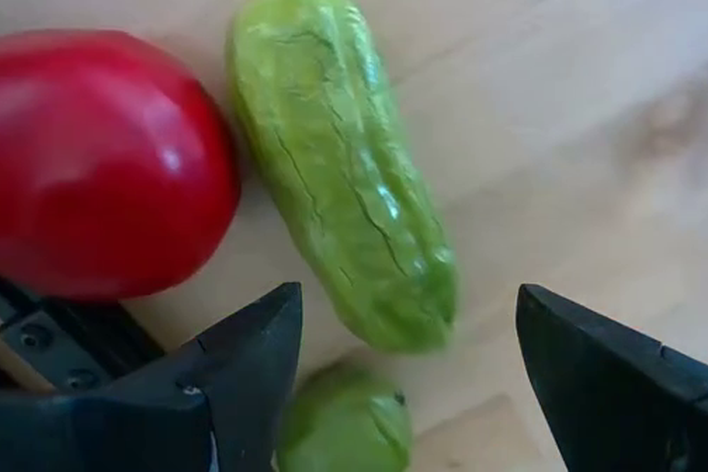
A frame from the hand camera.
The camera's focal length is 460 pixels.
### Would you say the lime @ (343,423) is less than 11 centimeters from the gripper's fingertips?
yes

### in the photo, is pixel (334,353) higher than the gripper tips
No.

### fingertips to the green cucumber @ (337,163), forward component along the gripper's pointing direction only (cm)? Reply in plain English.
In the gripper's forward direction, the gap from the tips to the green cucumber @ (337,163) measures 2.5 centimeters.

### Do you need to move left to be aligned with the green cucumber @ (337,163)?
yes

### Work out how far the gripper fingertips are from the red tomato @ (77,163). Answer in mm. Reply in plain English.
From the fingertips, the distance to the red tomato @ (77,163) comes to 80 millimeters.

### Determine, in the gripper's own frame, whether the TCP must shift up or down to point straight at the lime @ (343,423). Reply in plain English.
In the gripper's frame, the vertical direction toward the lime @ (343,423) is down.

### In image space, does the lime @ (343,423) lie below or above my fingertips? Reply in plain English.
In the shot, the lime @ (343,423) is below the fingertips.

